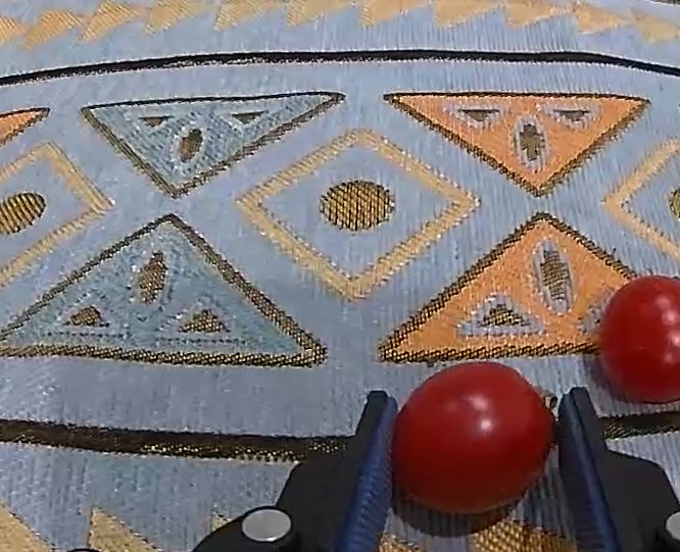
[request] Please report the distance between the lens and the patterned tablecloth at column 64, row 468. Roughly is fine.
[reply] 125 millimetres
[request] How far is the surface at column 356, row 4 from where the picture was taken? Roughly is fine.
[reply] 216 millimetres
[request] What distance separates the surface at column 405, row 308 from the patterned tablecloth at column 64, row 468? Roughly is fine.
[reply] 87 millimetres
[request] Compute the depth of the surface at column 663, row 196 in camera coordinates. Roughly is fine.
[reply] 166 millimetres
